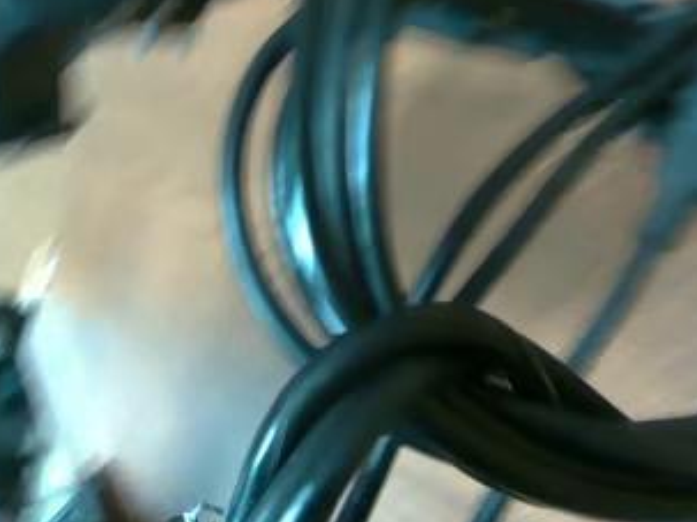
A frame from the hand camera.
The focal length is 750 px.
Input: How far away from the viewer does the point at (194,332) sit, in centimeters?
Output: approximately 43.8 cm
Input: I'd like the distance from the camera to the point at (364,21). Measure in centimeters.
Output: approximately 12.0 cm
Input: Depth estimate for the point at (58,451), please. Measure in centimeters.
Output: approximately 59.4 cm
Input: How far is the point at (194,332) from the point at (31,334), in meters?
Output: approximately 0.425 m
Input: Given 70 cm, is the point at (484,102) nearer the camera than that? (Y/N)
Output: Y
